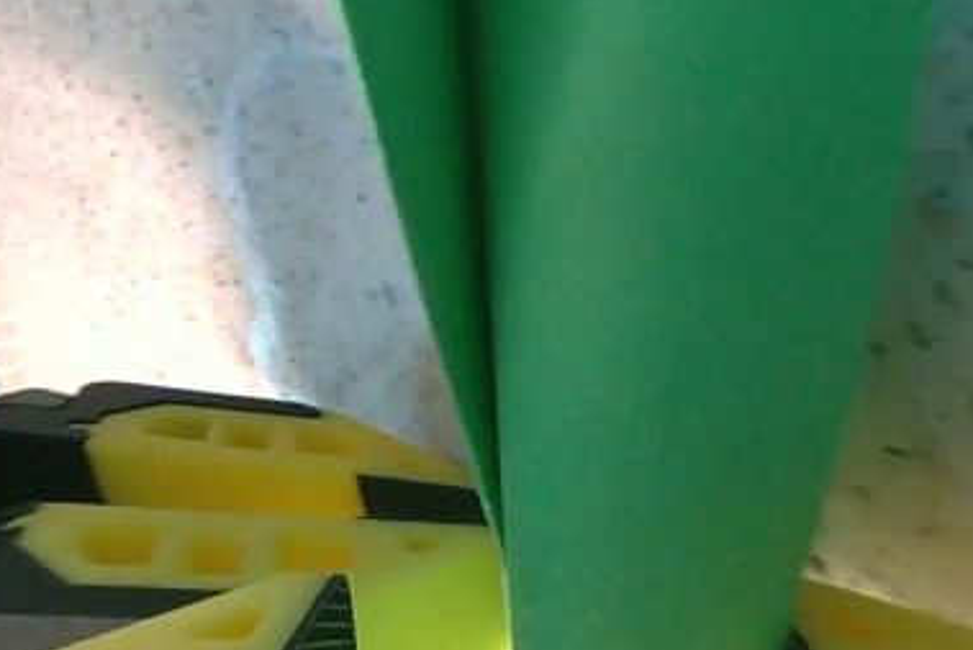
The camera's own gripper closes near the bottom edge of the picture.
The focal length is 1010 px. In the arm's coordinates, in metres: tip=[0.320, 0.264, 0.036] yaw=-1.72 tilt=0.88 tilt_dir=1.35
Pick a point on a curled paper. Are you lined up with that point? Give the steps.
Curled paper: at (702, 137)
Where the gripper would land if it went straight down: (539, 622)
Offset right in the image ≈ 0.017 m
Offset up in the image ≈ 0.051 m
Image right, in the arm's axes = (cos(yaw), sin(yaw)) = (cos(-1.72), sin(-1.72)) = (-0.149, -0.989)
Image up, in the arm's axes = (-sin(yaw), cos(yaw)) = (0.989, -0.149)
Move = offset right × image right + offset up × image up = 0.017 × (-0.149, -0.989) + 0.051 × (0.989, -0.149) = (0.048, -0.024) m
Goal = tip + move = (0.320, 0.264) + (0.048, -0.024) = (0.368, 0.240) m
Distance to move = √(0.048² + (-0.024)²) = 0.054 m
Lined up (within 0.02 m)? 0.054 ≥ 0.02, so no
